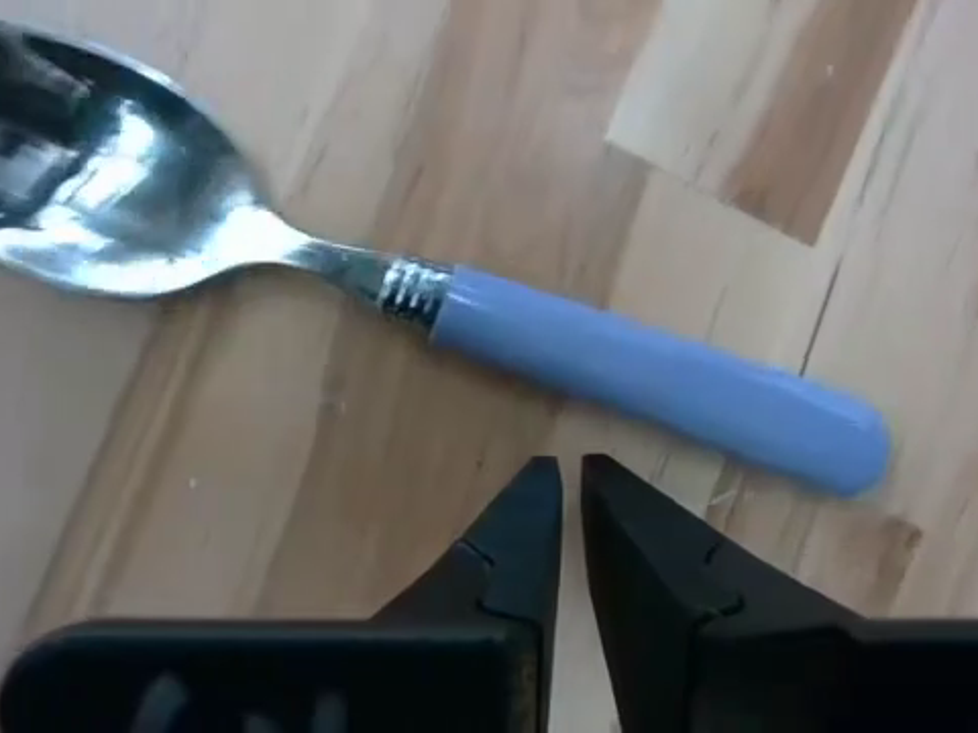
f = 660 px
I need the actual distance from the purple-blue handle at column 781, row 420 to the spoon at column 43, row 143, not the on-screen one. 12.0 cm
